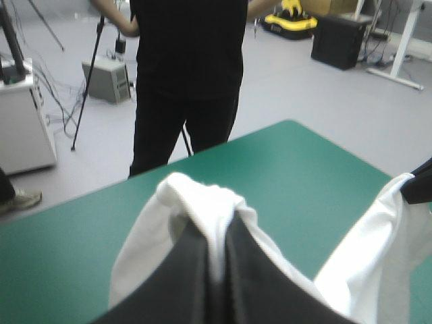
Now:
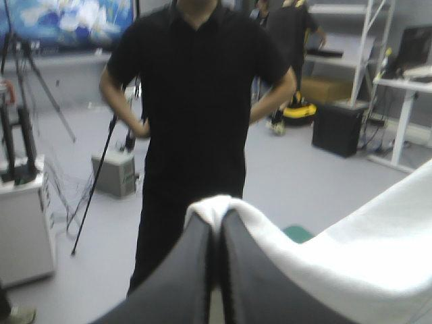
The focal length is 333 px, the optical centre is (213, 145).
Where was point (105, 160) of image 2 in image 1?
[96, 65]
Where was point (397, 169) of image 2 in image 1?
[395, 81]
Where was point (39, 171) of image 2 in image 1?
[28, 72]
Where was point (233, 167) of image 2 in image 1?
[229, 63]
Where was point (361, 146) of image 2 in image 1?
[361, 59]
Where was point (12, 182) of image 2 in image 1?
[1, 82]
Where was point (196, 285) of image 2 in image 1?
on the gripper
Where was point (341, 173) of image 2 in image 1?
[338, 84]
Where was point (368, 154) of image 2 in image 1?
[368, 67]
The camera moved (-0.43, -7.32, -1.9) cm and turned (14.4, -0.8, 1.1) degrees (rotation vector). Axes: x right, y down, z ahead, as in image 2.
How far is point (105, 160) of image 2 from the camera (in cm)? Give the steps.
Same point in image 1: (96, 65)
Lens distortion: small
Corrected for the turn = (96, 65) rotated by (-14.4, 0.8, -1.1) degrees = (104, 152)
Disparity in y = 152 - 160 = -8 px, too small to triangulate
Depth ≈ 285.2 cm
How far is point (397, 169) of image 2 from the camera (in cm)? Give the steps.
Same point in image 1: (395, 81)
Lens distortion: small
Corrected for the turn = (395, 81) rotated by (-14.4, 0.8, -1.1) degrees = (397, 162)
Disparity in y = 162 - 169 = -7 px, too small to triangulate
Depth ≈ 332.6 cm
